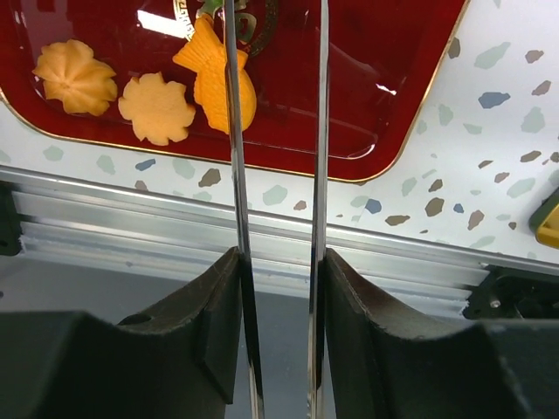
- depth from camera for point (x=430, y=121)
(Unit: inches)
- approx. 9.0 in
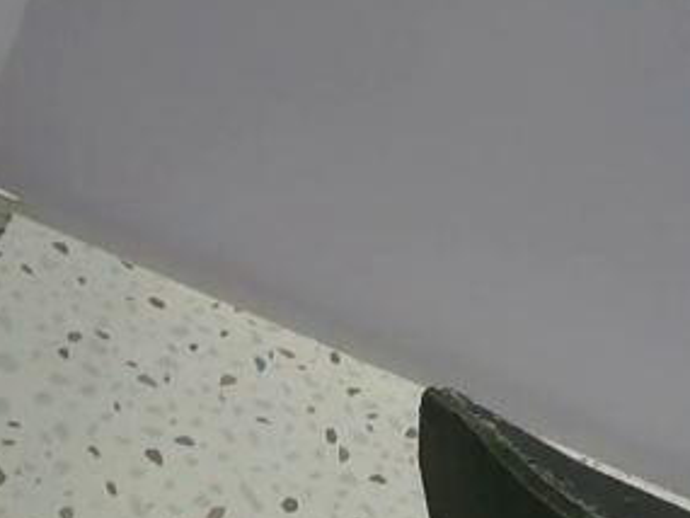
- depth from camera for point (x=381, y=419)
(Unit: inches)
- approx. 39.6 in
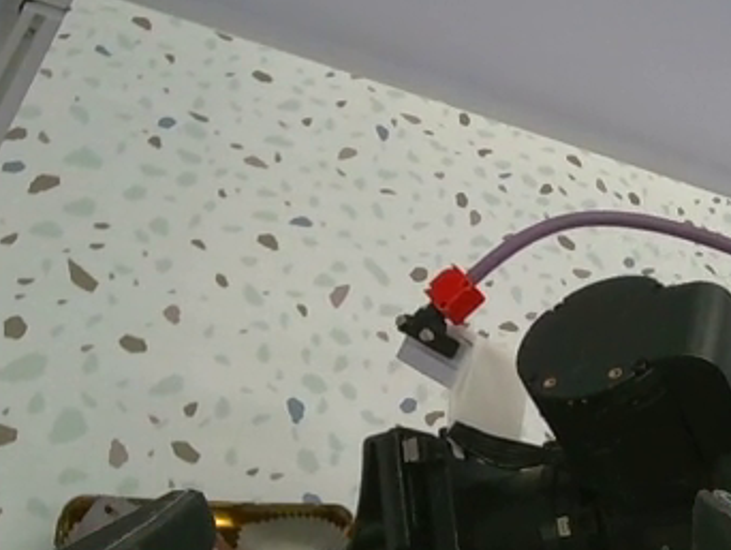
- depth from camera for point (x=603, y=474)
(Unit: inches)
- approx. 10.2 in
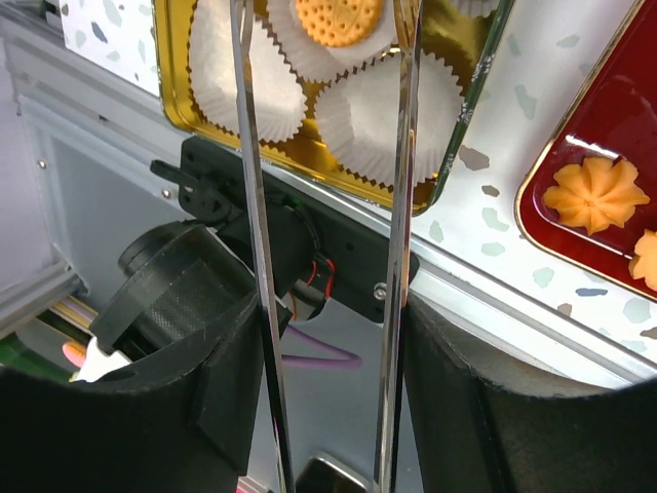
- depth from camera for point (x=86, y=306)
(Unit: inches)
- approx. 20.4 in
